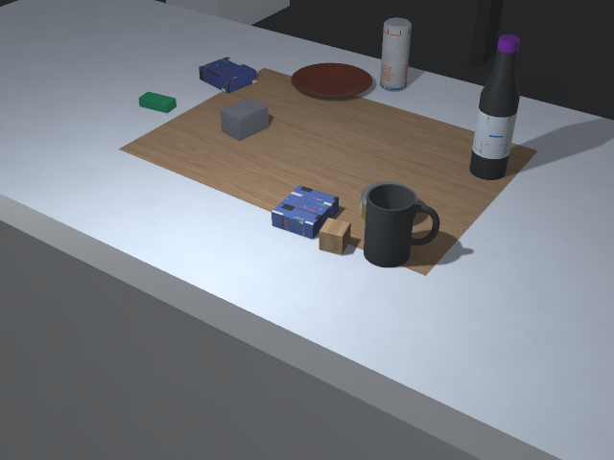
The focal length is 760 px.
depth order the plate at 331,80 vs the box at 304,211 - farther:
The plate.
greater camera distance (the spot at pixel 388,247, the block at 245,119):
The block at 245,119.
measured depth of the spot at pixel 221,175:
1.25 m.
the spot at pixel 313,434 observed depth:
0.40 m.
dist the block at 245,119 to the plate at 331,80:
0.28 m.
estimated depth of the spot at pixel 129,21:
1.81 m.
the spot at pixel 515,43 observed depth:
1.12 m.
nearest pick (the spot at pixel 491,112, the spot at pixel 469,120):
The spot at pixel 491,112.
